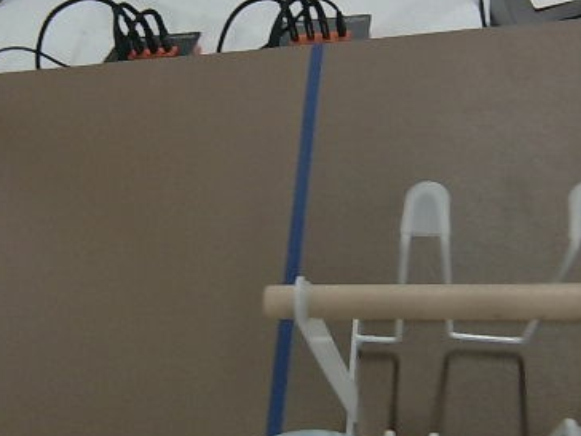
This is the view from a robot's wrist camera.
Q1. In terms of distance to the camera, which is greater: the point at x=225, y=158 or the point at x=375, y=358? Return JSON.
A1. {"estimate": "point at x=225, y=158"}

Q2. Is the point at x=246, y=115 further back in the scene than the point at x=141, y=428? Return JSON.
A2. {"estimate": true}

Q3. Looking at this photo, what's the depth of the point at x=503, y=178? (Unit: inches) Return JSON.
A3. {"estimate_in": 19.5}

Q4. What depth does the camera see the point at x=98, y=336 at? (Unit: inches) Return JSON.
A4. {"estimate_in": 19.9}

